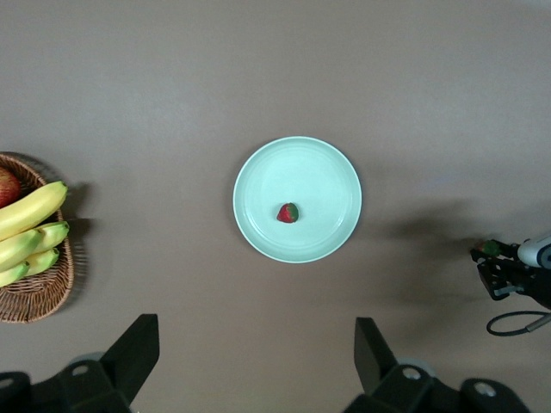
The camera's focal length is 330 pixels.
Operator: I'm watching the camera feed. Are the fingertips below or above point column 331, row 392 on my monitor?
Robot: Above.
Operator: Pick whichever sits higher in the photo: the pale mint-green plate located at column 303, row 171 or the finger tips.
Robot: The pale mint-green plate located at column 303, row 171.
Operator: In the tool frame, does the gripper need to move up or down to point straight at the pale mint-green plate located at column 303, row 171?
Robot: up
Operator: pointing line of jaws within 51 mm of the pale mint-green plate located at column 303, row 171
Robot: No.
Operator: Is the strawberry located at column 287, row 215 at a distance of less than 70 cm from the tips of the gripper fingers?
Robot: Yes.
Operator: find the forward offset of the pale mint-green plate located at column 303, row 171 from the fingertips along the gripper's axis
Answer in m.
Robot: 0.371
